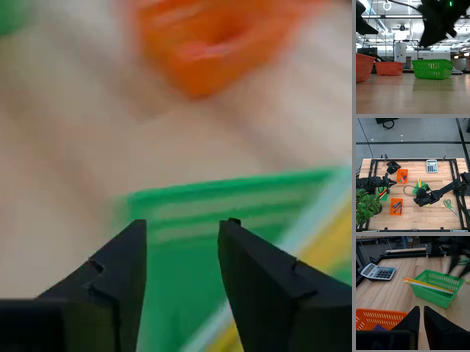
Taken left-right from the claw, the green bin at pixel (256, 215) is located 5.1 centimeters right.
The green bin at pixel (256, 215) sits 19.8 centimeters from the camera.
